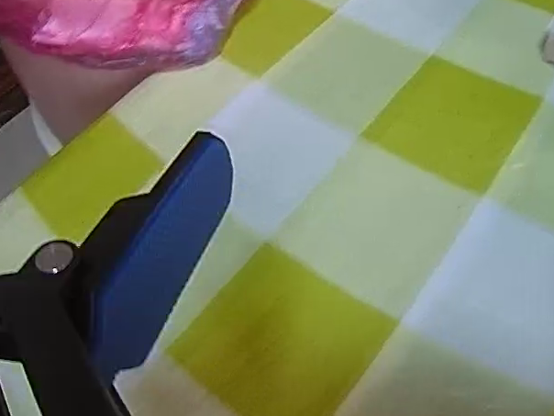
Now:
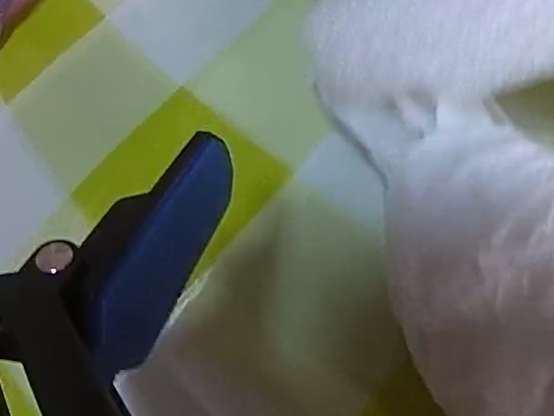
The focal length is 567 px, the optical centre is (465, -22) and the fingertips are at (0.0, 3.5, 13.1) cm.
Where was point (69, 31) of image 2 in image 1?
[303, 22]
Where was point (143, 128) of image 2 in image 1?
[412, 82]
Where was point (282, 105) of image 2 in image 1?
[517, 60]
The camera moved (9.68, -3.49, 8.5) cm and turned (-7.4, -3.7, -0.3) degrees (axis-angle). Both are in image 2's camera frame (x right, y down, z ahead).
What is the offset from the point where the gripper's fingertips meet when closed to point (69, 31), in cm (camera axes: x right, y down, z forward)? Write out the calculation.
Same point in image 1: (303, 22)
Lens distortion: too large to triangulate
Depth ≈ 18.5 cm
Right of the camera ≈ -15.8 cm
Down from the camera ≈ 2.1 cm
Offset = (right, down, depth) − fingertips = (-15.8, 2.1, 18.5) − (0.0, 3.5, 13.1) = (-15.8, -1.4, 5.4) cm
If I closed now, would that point be between the fingertips? no
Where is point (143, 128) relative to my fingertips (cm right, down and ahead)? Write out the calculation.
Same point in image 1: (412, 82)
Lens distortion: too large to triangulate
Depth ≈ 15.7 cm
Right of the camera ≈ -10.4 cm
Down from the camera ≈ 4.8 cm
Offset = (right, down, depth) − fingertips = (-10.4, 4.8, 15.7) − (0.0, 3.5, 13.1) = (-10.4, 1.3, 2.6) cm
If I closed now, would that point be between the fingertips? no
